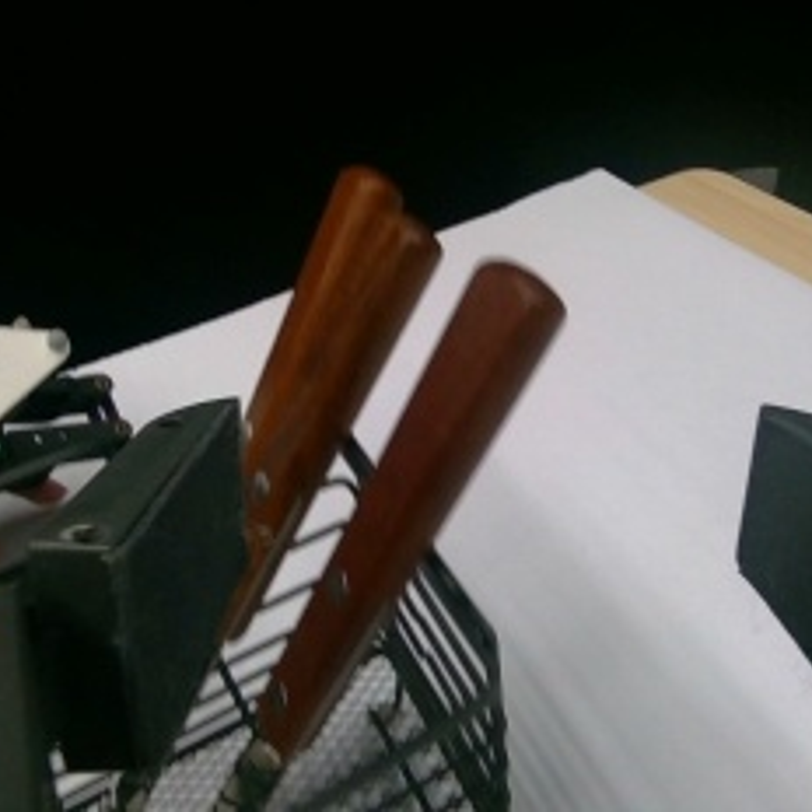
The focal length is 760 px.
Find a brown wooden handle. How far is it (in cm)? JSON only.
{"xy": [509, 313], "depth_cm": 10.9}
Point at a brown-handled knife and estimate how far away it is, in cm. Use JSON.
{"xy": [372, 260], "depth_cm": 13.9}
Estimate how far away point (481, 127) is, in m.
1.129
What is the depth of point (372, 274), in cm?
13.8
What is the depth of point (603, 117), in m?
1.220
